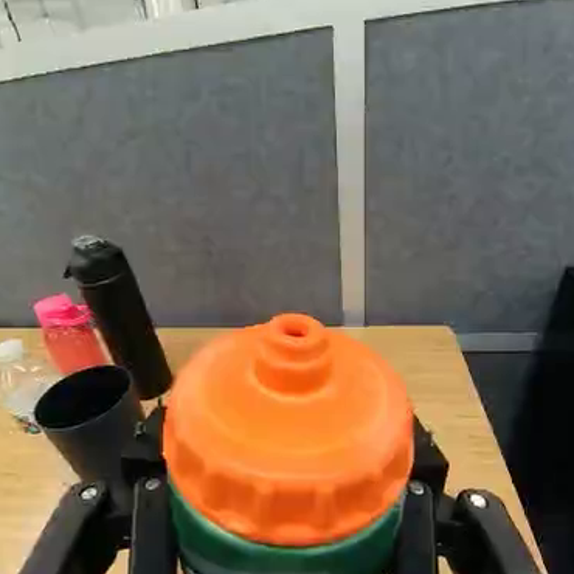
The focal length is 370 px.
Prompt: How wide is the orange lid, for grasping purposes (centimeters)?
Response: 6.2

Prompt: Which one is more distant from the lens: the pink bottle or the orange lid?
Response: pink bottle

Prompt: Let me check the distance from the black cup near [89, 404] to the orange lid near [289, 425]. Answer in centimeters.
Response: 38.3

